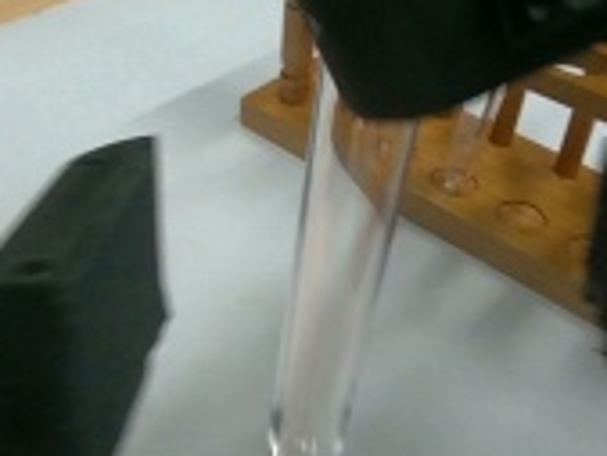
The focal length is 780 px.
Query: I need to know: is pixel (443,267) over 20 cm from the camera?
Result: yep
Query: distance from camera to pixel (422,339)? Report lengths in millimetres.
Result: About 274 mm from the camera.
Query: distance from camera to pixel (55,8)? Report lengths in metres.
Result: Roughly 0.435 m.
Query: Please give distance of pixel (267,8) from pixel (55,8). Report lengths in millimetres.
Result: Roughly 121 mm in a straight line.
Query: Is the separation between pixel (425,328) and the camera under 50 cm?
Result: yep
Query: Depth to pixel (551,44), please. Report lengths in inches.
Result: Pixel (551,44) sits about 3.2 in away.
